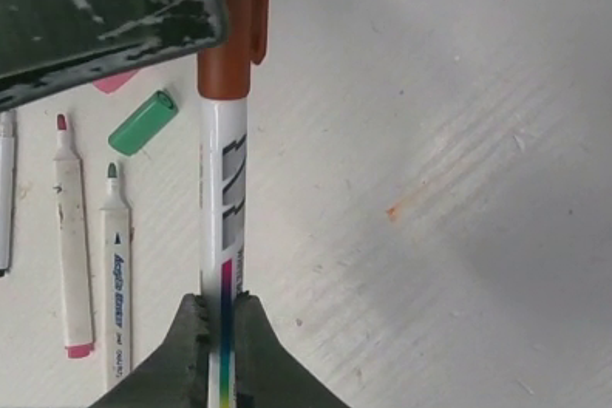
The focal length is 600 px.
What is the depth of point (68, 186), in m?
0.273
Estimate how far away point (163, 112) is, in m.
0.244
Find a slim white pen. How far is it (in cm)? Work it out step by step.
Position in the image: (76, 280)
Endpoints: (64, 116), (80, 358)
Size in the image = sqrt((80 - 64)^2 + (358 - 116)^2) = 243 px
Real size ≈ 11.2 cm
Depth = focal length * real size / size in the image = 600 * 11.2 / 243 = 27.7 cm
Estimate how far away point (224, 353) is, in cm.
12.7
